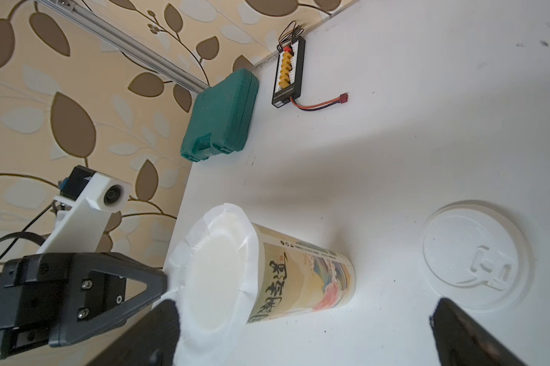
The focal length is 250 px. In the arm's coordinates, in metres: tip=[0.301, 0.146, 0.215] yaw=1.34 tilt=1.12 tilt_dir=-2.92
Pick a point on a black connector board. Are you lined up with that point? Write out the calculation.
Black connector board: pixel (291, 91)
Going straight down, the gripper lands at: (452, 316)
Gap right in the image ~ -0.185 m
Gap up in the image ~ 0.350 m
Image right, in the arm's axes = (cos(yaw), sin(yaw)) = (cos(1.34), sin(1.34)) = (0.229, 0.973)
Image up, in the arm's axes = (-sin(yaw), cos(yaw)) = (-0.973, 0.229)
Move = gap right * image right + gap up * image up = -0.185 * (0.229, 0.973) + 0.350 * (-0.973, 0.229) = (-0.383, -0.100) m
New position = tip + move = (0.301, 0.146) + (-0.383, -0.100) = (-0.082, 0.046) m
Length of the move = sqrt((-0.383)**2 + (-0.100)**2) = 0.396 m
Lined up (within 0.02 m)? 0.396 >= 0.02, so no
